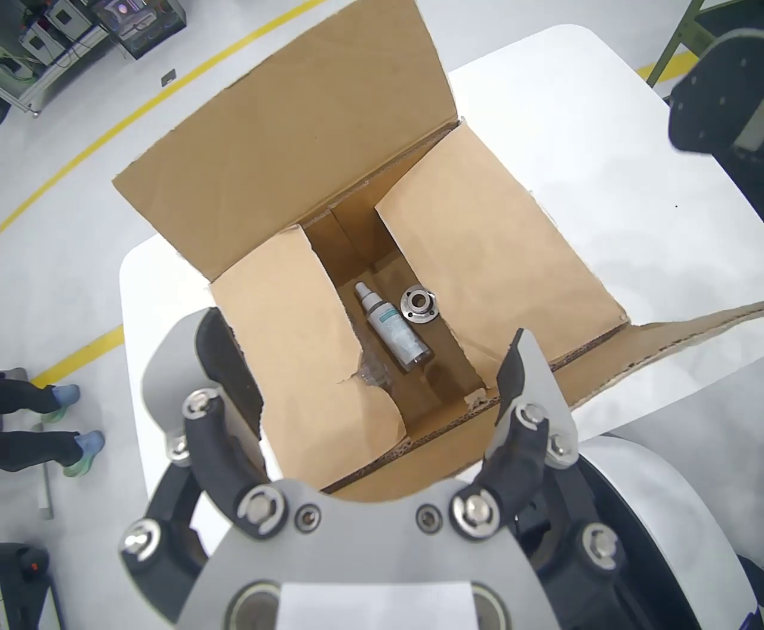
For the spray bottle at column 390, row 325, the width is 4.0 centimeters.
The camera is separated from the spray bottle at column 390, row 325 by 36.8 centimeters.
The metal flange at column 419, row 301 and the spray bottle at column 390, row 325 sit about 5.7 centimeters from each other.
